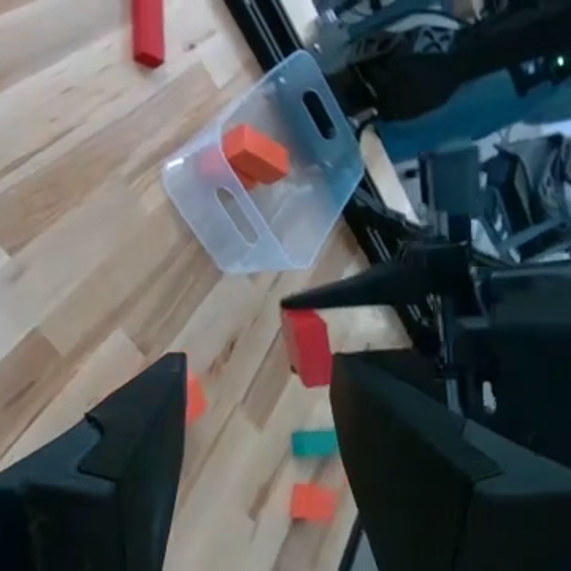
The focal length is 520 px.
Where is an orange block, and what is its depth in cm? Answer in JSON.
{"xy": [314, 498], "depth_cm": 48.5}
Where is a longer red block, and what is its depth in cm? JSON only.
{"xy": [151, 56], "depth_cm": 43.9}
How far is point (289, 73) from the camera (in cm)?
51.1
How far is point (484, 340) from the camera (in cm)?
23.8
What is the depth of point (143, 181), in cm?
42.9
